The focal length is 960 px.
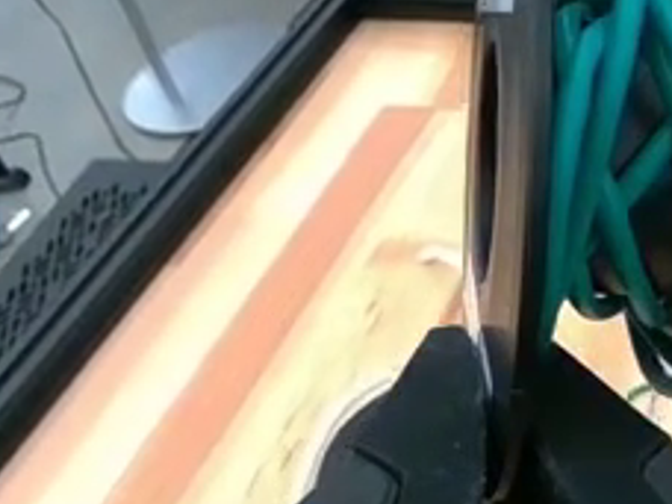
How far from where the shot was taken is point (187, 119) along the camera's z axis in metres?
1.884

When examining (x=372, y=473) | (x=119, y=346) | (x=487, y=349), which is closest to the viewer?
(x=372, y=473)

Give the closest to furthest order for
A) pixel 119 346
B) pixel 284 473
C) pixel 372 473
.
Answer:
pixel 372 473
pixel 284 473
pixel 119 346

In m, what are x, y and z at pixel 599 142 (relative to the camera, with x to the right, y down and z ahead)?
(0.027, -0.011, 0.097)

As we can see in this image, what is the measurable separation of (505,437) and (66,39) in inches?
93.98

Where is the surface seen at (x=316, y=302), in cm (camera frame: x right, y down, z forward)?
(-0.7, 2.0, 39.8)

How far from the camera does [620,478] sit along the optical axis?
0.068 meters

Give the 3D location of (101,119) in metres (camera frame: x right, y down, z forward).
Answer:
(-0.482, -0.277, 2.003)

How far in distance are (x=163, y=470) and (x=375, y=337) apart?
0.093 meters

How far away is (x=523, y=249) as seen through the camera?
0.085 meters

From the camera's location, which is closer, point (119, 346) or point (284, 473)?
point (284, 473)

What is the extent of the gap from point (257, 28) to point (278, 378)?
179.1 cm

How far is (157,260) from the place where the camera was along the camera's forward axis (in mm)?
440

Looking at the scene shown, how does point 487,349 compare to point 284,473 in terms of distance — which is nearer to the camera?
point 487,349

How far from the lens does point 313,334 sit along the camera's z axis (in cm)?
38.4

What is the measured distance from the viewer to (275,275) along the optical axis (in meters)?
0.418

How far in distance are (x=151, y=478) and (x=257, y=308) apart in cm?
8.4

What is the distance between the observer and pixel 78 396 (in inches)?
15.70

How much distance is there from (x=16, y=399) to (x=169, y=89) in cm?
160.8

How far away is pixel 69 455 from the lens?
14.83 inches

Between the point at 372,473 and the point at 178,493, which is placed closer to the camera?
the point at 372,473

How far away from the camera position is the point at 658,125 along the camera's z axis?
10.3cm

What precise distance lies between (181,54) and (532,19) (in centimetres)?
205.7
